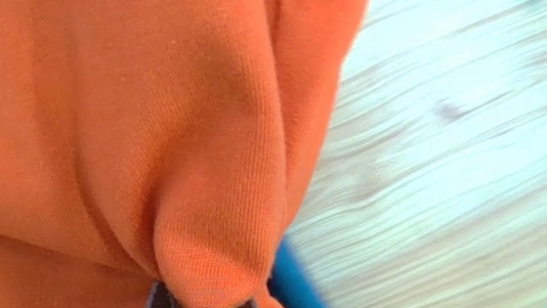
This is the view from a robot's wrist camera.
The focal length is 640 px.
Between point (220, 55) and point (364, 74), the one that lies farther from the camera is point (364, 74).
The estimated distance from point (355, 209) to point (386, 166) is two centimetres.
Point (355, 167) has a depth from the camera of twenty-two centimetres.
